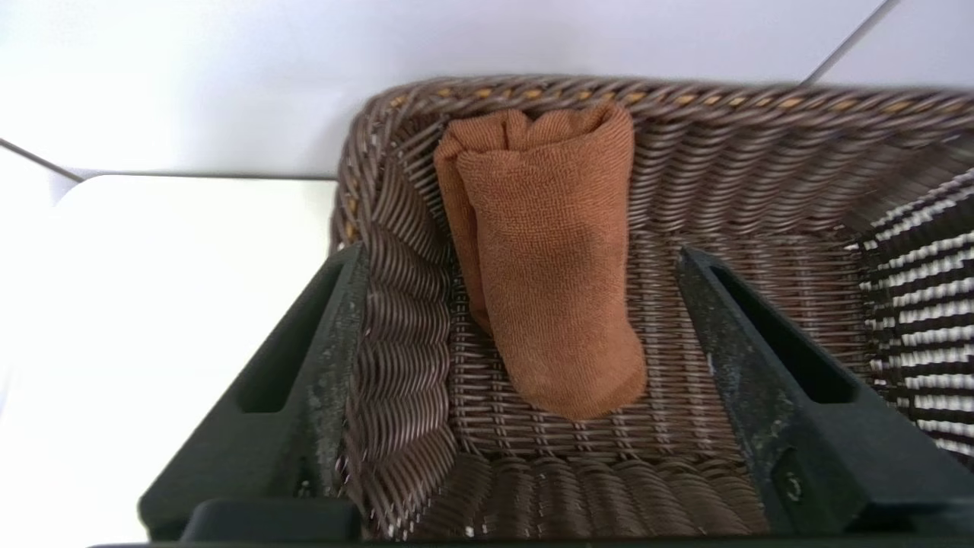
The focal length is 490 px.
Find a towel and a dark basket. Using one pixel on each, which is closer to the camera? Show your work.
Towel: at (533, 176), depth ≈ 16.1 cm
Dark basket: at (776, 168), depth ≈ 22.8 cm
Depths: 16.1 < 22.8
Answer: towel
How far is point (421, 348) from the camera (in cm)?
24.0
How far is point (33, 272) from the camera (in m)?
0.294
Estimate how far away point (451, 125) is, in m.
0.195
